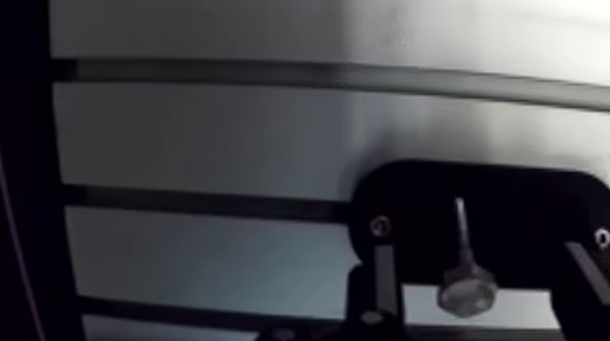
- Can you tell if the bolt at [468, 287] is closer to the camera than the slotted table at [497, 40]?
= yes
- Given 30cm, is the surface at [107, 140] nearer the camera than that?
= yes
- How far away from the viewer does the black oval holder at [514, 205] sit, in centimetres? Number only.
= 21.1
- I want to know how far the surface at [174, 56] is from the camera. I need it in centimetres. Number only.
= 21.9
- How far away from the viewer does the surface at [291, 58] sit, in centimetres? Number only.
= 21.4
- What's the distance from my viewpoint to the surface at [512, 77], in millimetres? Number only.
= 210
